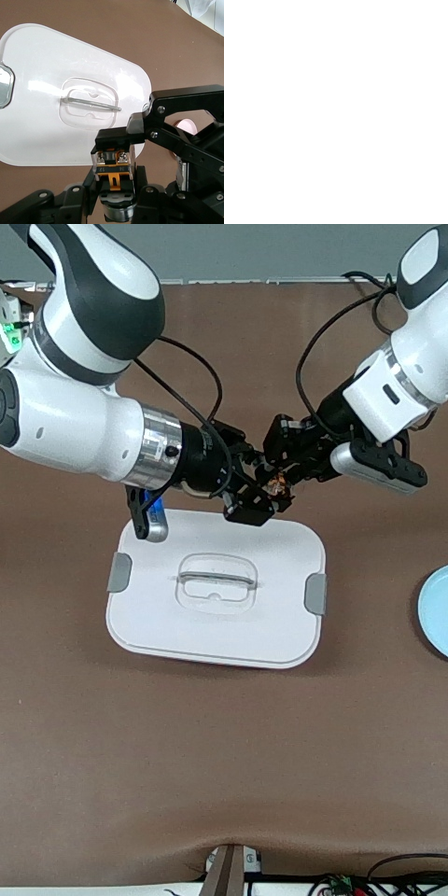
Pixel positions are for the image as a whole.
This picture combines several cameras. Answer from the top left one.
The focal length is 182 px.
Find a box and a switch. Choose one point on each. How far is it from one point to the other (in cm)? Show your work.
Box: pixel (38, 121), depth ≈ 29.7 cm
Switch: pixel (113, 170), depth ≈ 12.3 cm
Difference in the image plane ≈ 14.0 cm
Depth difference = 29.7 - 12.3 = 17.4 cm
Straight-line distance = sqrt(difference in the image plane^2 + depth difference^2) = sqrt(14.0^2 + 17.4^2) = 22.3 cm
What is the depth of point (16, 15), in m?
0.41
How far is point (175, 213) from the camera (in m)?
0.10
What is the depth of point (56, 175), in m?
0.47
